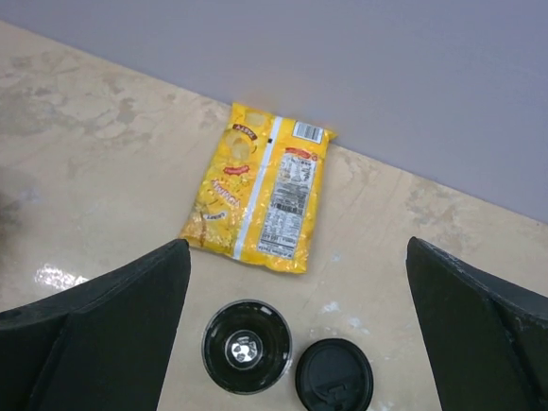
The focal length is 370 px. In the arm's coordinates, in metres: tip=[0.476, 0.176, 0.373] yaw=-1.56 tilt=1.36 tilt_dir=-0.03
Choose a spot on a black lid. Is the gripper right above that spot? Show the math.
Black lid: at (334, 378)
Where the gripper would land: (256, 336)
Error right in the image ~ 0.100 m
Error up in the image ~ -0.035 m
Image right, in the arm's axes = (cos(yaw), sin(yaw)) = (cos(-1.56), sin(-1.56)) = (0.011, -1.000)
Image up, in the arm's axes = (-sin(yaw), cos(yaw)) = (1.000, 0.011)
Move = error right * image right + error up * image up = 0.100 * (0.011, -1.000) + (-0.035) * (1.000, 0.011) = (-0.034, -0.100) m
Goal = tip + move = (0.476, 0.176) + (-0.034, -0.100) = (0.442, 0.076) m
Length of the move = sqrt((-0.034)**2 + (-0.100)**2) = 0.106 m
Lined up (within 0.02 m)? 0.106 >= 0.02, so no
